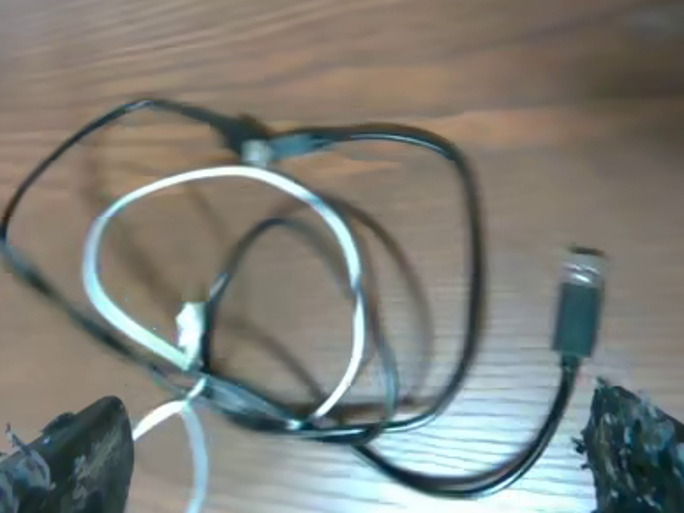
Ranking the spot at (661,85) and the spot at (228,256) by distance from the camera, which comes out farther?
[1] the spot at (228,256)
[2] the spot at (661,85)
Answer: 1
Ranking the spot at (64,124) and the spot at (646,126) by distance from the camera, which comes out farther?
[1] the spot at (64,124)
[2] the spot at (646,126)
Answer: 1
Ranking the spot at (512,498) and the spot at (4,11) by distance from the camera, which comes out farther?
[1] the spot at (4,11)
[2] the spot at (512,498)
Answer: 1
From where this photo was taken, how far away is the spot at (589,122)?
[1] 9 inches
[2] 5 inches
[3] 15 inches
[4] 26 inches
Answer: 1
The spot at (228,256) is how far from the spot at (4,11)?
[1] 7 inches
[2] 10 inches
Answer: 2
